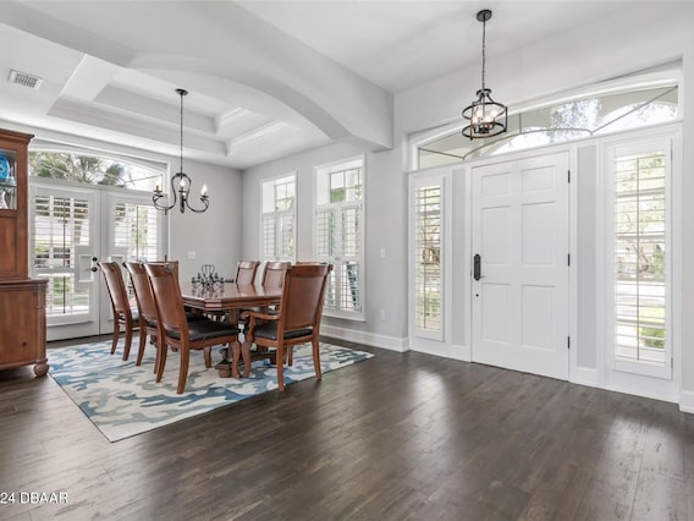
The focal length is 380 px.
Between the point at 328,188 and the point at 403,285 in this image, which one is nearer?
the point at 403,285

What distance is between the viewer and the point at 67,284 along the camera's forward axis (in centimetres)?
528

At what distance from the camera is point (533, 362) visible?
3.58 m

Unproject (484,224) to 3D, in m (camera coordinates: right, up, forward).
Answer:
(1.46, 0.38, 3.93)

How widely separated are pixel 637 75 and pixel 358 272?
11.6ft

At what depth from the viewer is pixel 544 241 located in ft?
11.5

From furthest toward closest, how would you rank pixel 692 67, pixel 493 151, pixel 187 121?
1. pixel 187 121
2. pixel 493 151
3. pixel 692 67

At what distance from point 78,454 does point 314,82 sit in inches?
134

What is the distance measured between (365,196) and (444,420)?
3.15m

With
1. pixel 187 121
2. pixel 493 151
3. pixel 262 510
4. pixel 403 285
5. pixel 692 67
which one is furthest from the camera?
pixel 187 121

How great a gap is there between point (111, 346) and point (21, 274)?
1.35m

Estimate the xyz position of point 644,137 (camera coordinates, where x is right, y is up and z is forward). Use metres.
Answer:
(2.40, 0.99, 2.94)

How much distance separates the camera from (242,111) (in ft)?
17.5

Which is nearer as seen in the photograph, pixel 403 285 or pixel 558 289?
pixel 558 289

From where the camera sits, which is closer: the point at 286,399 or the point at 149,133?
the point at 286,399

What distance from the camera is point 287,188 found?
21.2ft

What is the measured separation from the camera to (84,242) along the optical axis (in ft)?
17.8

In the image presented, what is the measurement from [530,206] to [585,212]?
0.49m

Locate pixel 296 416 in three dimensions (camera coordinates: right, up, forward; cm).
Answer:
(-35, -110, 268)

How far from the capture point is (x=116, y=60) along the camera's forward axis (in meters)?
2.78

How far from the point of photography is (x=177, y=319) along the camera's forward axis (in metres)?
3.18

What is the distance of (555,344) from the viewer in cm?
344

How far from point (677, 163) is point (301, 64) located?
10.6ft
